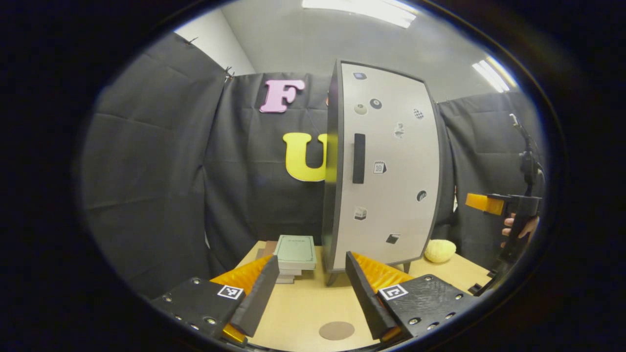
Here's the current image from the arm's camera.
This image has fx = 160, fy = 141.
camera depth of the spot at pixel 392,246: 45.1 cm
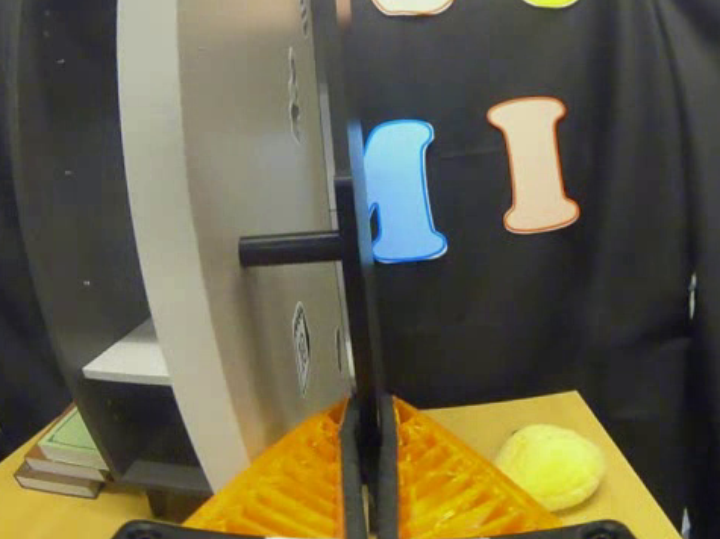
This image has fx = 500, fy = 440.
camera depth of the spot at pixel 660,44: 81.1 cm
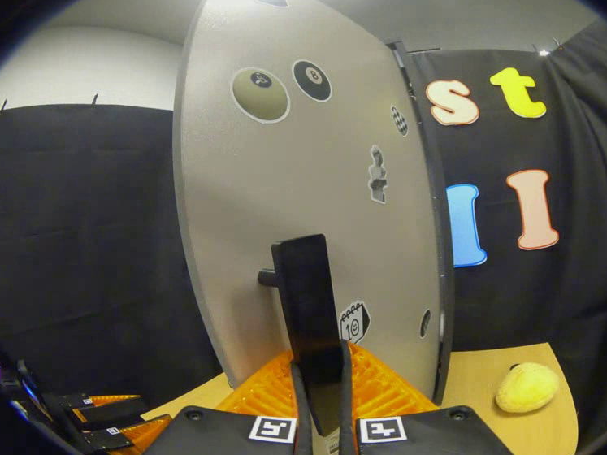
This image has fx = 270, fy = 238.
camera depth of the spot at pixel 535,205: 62.7 cm
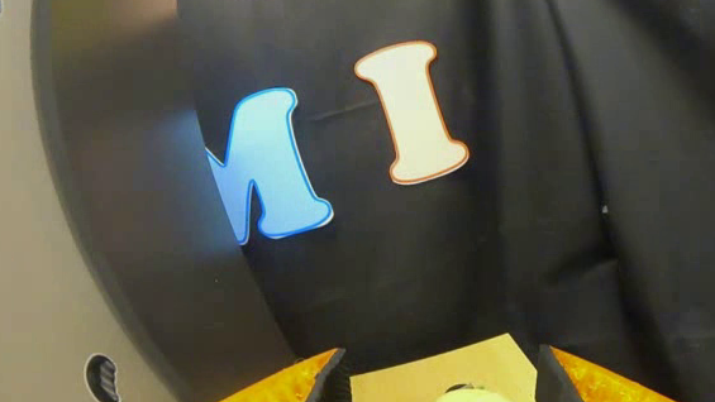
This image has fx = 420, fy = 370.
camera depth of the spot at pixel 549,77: 69.6 cm
